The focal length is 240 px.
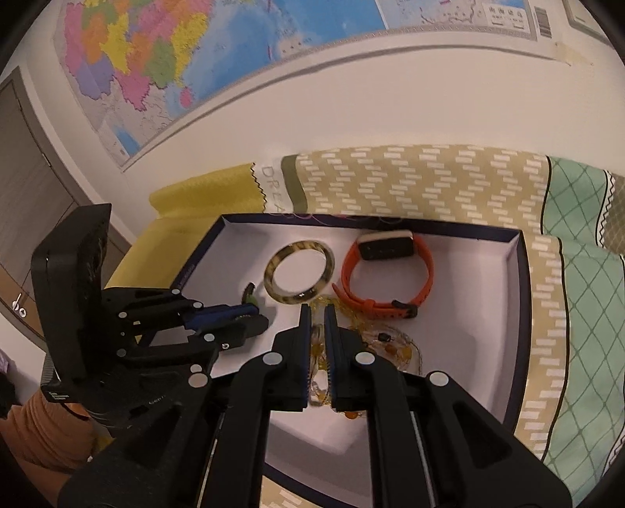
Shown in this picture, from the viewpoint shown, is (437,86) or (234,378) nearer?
(234,378)

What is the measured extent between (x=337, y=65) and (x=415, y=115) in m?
0.09

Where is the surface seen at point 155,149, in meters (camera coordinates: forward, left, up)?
(0.385, 0.330, 0.212)

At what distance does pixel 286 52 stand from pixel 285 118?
0.265ft

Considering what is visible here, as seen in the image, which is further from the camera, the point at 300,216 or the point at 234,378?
the point at 300,216

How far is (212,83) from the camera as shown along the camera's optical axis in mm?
228

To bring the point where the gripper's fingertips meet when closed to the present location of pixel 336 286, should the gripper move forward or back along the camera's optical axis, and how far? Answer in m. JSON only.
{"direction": "forward", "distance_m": 0.038}

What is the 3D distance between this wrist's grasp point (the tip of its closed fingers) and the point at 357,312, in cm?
3.9

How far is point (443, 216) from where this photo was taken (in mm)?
218

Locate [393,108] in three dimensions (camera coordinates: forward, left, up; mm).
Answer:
(186, -73, 133)

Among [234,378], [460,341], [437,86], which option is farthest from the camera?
[437,86]

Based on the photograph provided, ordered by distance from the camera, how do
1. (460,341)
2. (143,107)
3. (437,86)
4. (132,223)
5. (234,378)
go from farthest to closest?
(132,223) → (143,107) → (437,86) → (460,341) → (234,378)

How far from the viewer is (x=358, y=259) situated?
0.18m

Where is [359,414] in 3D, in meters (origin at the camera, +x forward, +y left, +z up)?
(0.118, -0.027, -0.097)

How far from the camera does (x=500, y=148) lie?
15.6cm

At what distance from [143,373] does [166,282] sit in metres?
0.23

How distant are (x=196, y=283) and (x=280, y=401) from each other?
0.21 meters

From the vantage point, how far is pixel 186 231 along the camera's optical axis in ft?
1.20

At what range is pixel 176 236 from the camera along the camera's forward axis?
0.37 meters

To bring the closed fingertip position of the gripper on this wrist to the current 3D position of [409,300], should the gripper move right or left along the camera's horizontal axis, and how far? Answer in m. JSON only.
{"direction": "right", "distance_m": 0.063}

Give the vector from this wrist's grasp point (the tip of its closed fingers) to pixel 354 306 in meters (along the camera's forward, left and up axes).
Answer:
(0.024, -0.025, 0.001)

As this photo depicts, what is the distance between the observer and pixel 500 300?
4.88 inches

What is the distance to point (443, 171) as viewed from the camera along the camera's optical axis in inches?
7.51

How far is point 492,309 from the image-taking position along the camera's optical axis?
124mm

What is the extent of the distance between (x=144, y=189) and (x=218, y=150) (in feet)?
1.41

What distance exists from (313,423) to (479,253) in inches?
6.43

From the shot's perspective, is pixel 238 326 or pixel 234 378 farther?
pixel 238 326
